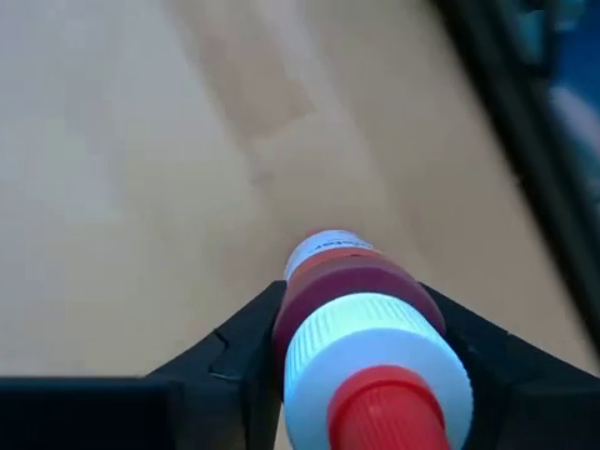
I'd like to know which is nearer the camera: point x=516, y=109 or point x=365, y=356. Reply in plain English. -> Point x=365, y=356, it seems.
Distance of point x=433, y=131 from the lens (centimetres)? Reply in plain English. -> Roughly 16.7 centimeters from the viewpoint.
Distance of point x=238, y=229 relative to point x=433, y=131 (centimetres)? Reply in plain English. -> About 9.1 centimeters.
